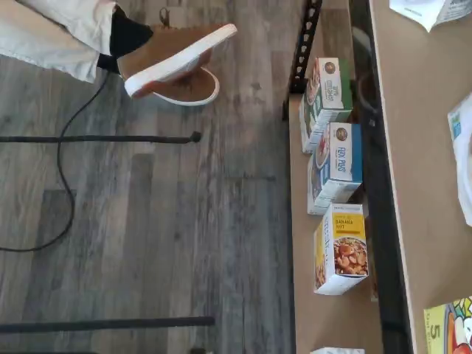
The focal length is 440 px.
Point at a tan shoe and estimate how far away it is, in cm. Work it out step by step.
Pixel: (197, 88)
Edge pixels: (164, 100), (217, 80)
Size in pixels = sqrt((217 - 164)**2 + (100 - 80)**2) = 57 px
Actual size ~ 15.1 cm
Depth = focal length * actual size / size in pixels = 440 * 15.1 / 57 = 116.6 cm
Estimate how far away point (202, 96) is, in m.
1.181
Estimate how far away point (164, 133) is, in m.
1.157
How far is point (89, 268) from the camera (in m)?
1.043
